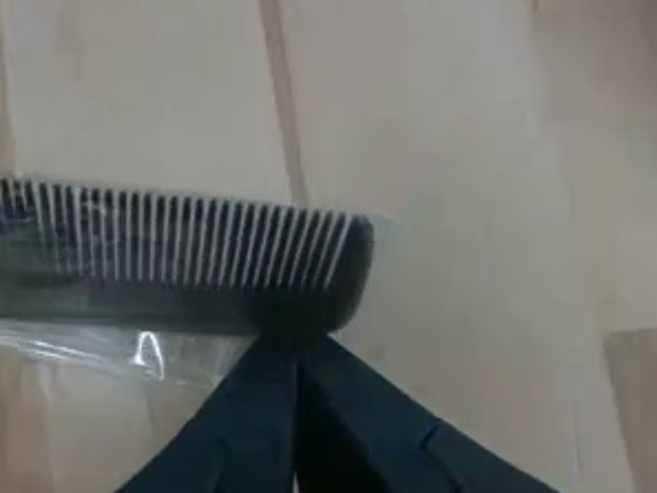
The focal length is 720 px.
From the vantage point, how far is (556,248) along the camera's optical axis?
11.1cm

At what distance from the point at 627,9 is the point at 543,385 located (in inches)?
2.31

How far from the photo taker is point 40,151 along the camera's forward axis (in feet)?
0.339

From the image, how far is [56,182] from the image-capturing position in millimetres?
101

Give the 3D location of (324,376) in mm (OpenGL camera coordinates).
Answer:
(-1, -16, -88)

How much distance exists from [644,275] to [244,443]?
0.232ft

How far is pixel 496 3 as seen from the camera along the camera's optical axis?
0.113m

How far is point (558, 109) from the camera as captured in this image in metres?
0.113

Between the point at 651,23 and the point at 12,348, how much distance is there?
0.109 m

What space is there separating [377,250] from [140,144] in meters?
0.039

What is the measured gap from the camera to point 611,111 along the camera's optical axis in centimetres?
11.4

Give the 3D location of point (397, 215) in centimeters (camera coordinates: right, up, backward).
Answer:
(1.0, 0.5, -10.8)

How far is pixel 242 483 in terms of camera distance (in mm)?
61

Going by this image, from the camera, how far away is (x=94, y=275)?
0.103 metres

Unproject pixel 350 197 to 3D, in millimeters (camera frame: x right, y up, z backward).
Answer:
(3, 7, -108)

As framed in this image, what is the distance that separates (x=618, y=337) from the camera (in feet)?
0.362

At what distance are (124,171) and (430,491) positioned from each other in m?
0.065
